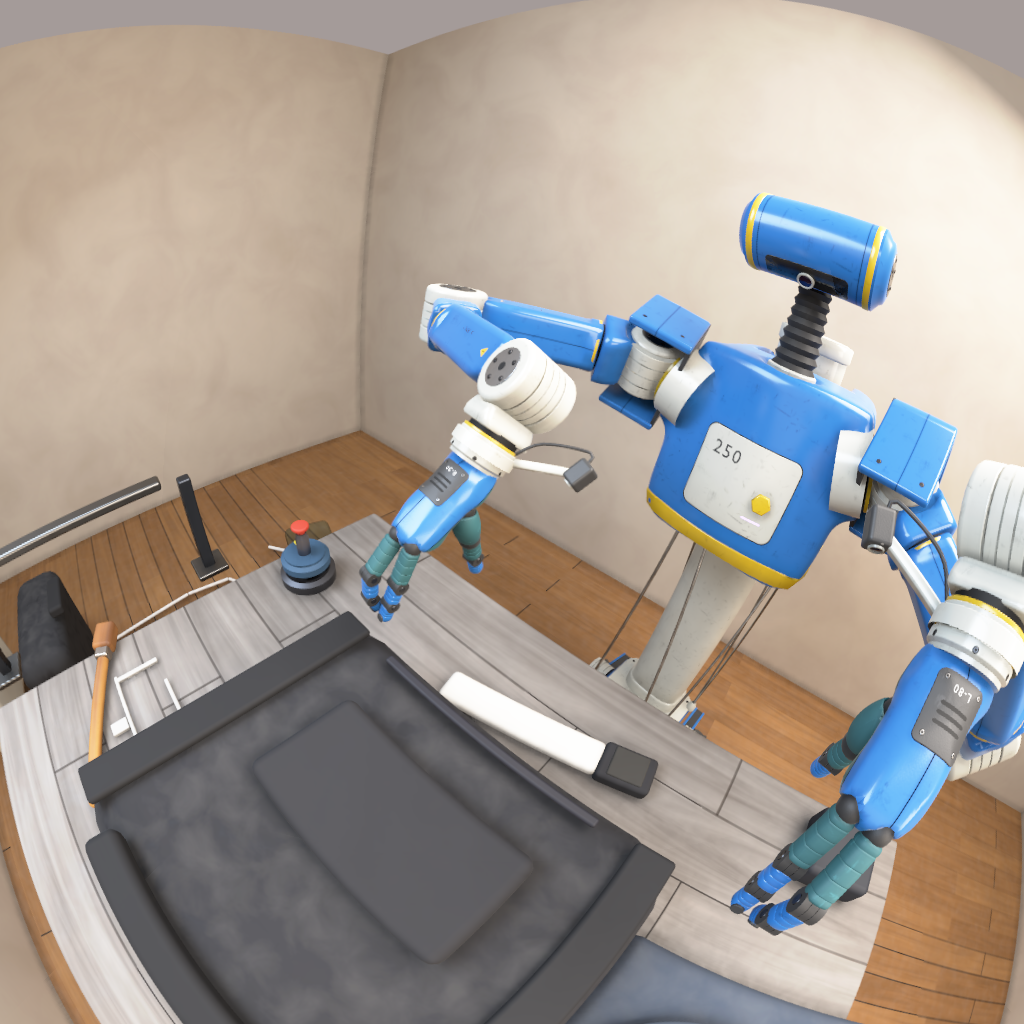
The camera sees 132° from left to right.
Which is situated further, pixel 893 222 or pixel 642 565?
pixel 642 565

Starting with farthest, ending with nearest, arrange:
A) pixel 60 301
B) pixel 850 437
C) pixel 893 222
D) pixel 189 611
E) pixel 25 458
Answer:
pixel 25 458 → pixel 60 301 → pixel 893 222 → pixel 189 611 → pixel 850 437

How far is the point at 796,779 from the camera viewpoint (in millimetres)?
1206

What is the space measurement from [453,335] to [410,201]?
2.123 m

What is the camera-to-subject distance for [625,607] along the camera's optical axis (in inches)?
75.13

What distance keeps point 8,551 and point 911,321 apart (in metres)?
2.204

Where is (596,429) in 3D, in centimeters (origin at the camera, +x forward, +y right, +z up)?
(182.7, 35.5, 34.7)

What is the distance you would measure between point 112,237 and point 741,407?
97.80 inches

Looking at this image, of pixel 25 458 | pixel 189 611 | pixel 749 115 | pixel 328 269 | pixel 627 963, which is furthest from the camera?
pixel 328 269

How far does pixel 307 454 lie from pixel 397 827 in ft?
8.862

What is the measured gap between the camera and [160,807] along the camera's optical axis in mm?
278

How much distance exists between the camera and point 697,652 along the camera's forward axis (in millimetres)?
959

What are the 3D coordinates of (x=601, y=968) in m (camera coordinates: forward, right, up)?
(0.229, 0.076, -0.387)

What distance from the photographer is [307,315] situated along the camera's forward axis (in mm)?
2258

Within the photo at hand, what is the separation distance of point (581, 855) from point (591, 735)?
10.85 inches

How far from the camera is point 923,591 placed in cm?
17.0

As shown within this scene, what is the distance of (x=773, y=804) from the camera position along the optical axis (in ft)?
1.643

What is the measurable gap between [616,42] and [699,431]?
174.1 centimetres

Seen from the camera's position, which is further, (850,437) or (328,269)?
(328,269)

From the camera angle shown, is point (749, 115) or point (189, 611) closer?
point (189, 611)

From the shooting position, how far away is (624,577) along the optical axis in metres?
2.019

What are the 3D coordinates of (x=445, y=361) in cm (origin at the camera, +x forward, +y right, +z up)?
(223.4, -35.0, 79.2)

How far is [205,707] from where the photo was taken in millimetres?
379
